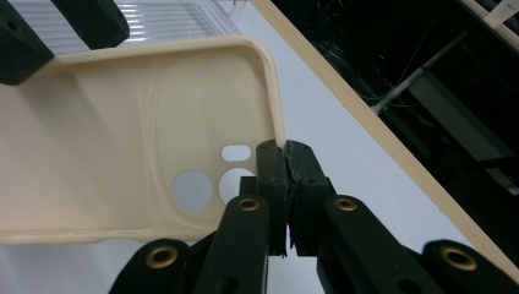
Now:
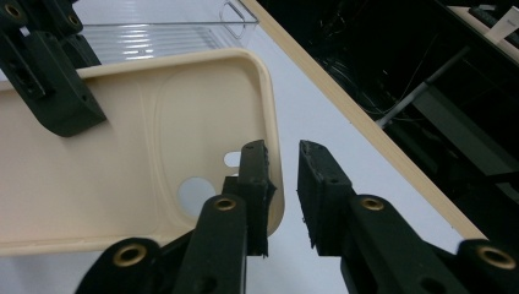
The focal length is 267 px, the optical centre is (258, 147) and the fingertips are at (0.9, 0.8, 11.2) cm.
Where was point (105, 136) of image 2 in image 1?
[58, 117]
